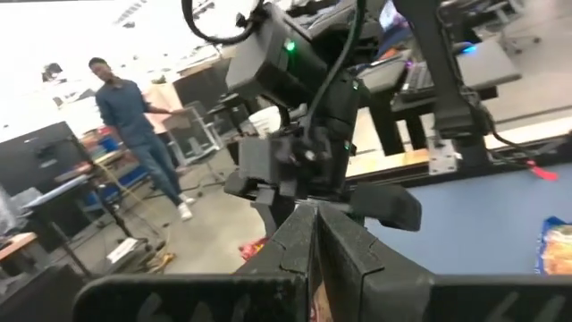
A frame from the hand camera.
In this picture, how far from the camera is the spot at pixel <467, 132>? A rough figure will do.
Maybe 55 centimeters.

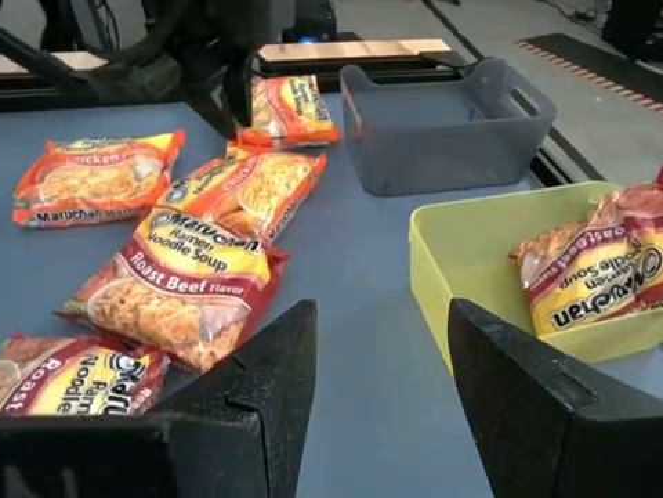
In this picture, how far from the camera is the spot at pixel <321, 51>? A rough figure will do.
Maybe 72 centimeters.

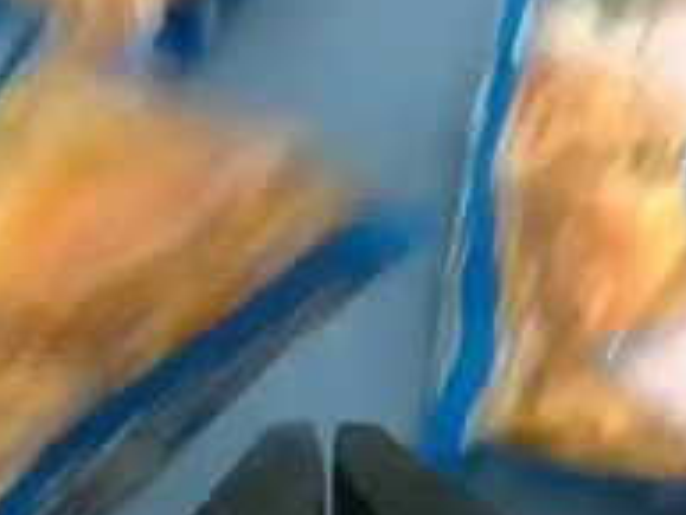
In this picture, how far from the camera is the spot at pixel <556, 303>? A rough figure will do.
Maybe 23 centimeters.

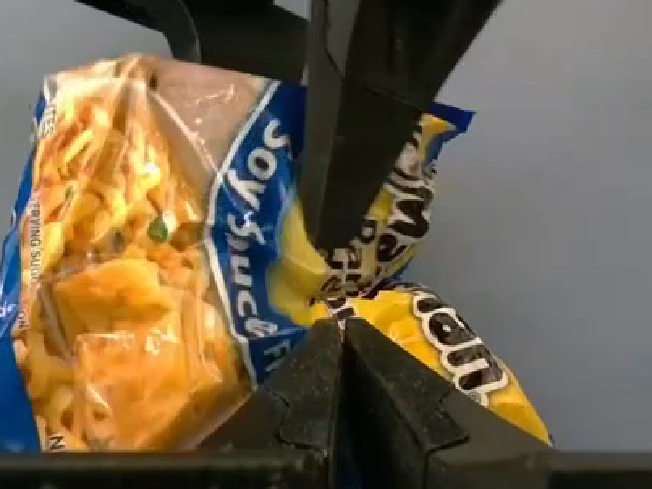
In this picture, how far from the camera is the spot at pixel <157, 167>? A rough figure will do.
Maybe 11 centimeters.

